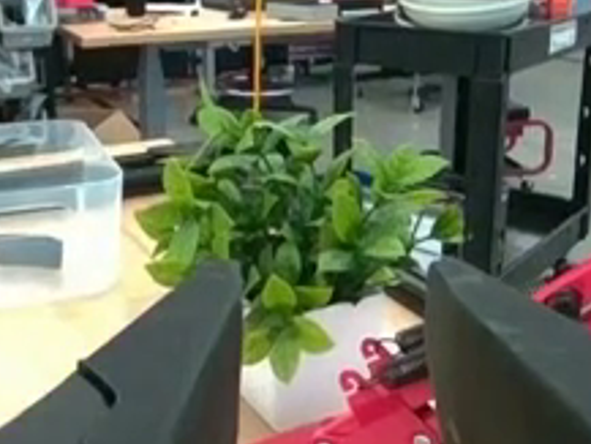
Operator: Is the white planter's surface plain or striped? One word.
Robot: Plain
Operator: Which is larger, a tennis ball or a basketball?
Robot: A basketball is larger than a tennis ball.
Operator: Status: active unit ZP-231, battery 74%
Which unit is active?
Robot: Unit ZP-231
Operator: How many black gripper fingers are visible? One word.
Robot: Two
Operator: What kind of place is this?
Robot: A workshop or lab
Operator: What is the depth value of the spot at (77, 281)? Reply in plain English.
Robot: The spot at (77, 281) appears at a camera distance of 58.5 cm.
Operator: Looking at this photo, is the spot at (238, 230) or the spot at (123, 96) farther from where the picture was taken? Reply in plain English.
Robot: Measured from the camera, the farther of the spot at (238, 230) and the spot at (123, 96) is the spot at (123, 96).
